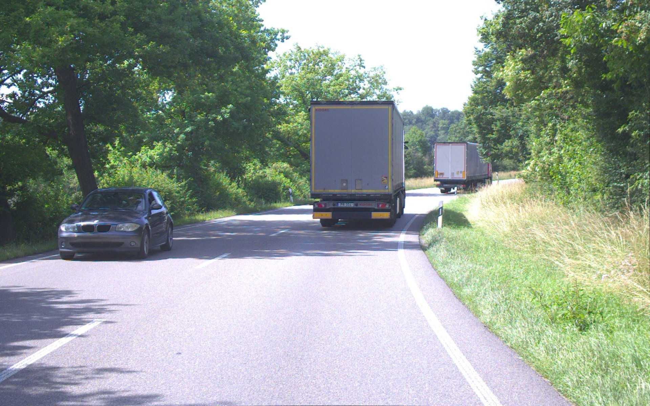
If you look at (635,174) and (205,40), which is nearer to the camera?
(635,174)

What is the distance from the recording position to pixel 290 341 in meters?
11.3

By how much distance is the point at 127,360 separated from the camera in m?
9.92

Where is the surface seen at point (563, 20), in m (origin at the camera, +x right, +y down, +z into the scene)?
(5.08, -3.74, 24.43)

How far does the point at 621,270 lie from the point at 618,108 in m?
13.3

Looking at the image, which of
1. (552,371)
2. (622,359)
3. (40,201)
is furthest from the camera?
(40,201)

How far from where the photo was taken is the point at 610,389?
25.7 feet

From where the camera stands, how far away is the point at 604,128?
1198 inches

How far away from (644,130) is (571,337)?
16427 millimetres

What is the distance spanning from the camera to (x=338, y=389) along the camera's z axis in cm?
863

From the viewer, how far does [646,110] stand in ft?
86.3

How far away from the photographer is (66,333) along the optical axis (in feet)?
38.5

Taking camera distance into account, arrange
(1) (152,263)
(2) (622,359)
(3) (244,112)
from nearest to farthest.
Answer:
1. (2) (622,359)
2. (1) (152,263)
3. (3) (244,112)

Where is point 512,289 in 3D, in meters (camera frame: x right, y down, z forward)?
(2.43, 1.16, 14.89)

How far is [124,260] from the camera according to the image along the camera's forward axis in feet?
73.9

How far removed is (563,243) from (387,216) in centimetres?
1321

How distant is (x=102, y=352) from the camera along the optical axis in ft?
34.1

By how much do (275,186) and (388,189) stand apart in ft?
117

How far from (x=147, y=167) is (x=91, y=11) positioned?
22.0 m

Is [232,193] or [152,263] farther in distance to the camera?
[232,193]

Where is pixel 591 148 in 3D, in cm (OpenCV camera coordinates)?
(765, -143, 3301)

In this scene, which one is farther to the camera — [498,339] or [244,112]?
[244,112]

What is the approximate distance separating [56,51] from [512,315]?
47.0 ft
